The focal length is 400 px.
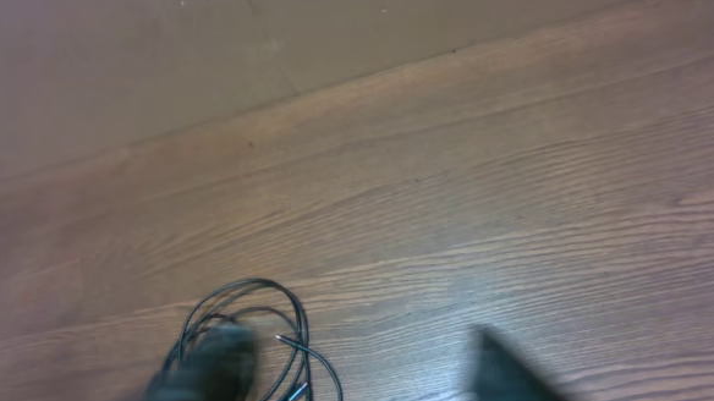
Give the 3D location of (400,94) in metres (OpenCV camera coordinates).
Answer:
(0.076, -0.183, 0.684)

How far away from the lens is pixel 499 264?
0.48 meters

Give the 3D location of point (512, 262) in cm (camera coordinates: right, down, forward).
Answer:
(18.9, 7.5, 47.4)

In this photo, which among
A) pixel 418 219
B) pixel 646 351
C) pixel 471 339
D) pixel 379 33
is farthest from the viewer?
pixel 379 33

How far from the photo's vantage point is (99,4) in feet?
1.98

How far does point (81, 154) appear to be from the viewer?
33.49 inches

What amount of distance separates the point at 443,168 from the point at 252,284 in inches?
12.57

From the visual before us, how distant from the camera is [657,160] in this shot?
489 mm

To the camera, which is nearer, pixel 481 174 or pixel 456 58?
pixel 481 174

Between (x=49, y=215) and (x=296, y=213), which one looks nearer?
(x=296, y=213)

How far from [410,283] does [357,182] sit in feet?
0.60

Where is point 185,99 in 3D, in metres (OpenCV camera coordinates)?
(-0.325, -0.191, 0.754)

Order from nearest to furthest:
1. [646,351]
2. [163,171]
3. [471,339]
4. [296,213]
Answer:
1. [471,339]
2. [646,351]
3. [296,213]
4. [163,171]

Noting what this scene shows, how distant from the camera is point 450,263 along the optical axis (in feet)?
1.63

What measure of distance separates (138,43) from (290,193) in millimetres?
358

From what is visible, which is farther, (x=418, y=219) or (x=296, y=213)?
(x=296, y=213)

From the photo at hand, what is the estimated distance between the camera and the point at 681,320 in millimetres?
393

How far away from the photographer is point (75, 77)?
0.70m

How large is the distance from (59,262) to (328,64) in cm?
58.8

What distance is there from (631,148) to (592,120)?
6.6 cm

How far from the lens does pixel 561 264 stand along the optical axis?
1.496ft

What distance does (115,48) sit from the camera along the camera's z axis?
0.66 m

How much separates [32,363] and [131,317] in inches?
6.49
